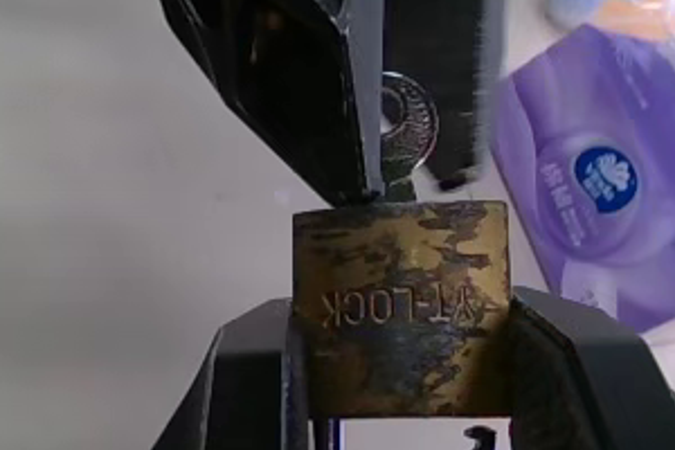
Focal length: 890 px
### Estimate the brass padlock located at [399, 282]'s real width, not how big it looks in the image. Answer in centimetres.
2.3 cm

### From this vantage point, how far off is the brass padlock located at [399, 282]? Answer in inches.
3.7 in

